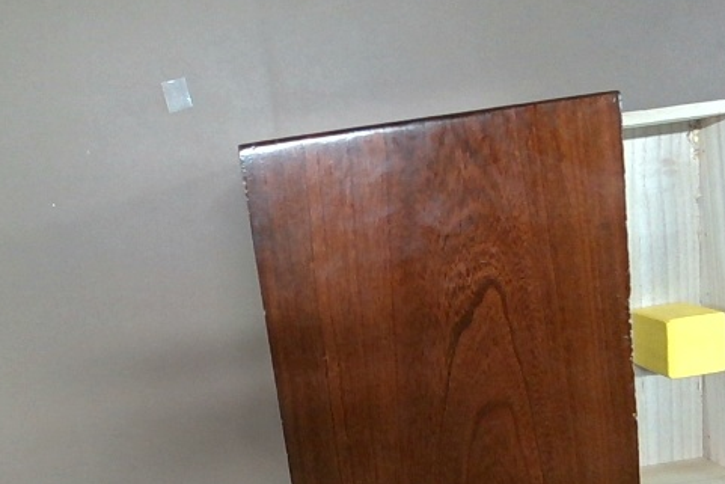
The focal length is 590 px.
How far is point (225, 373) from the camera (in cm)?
61.8
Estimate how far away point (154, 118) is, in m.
0.574
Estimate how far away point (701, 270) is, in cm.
49.7
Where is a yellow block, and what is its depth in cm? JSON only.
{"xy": [677, 336], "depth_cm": 45.6}
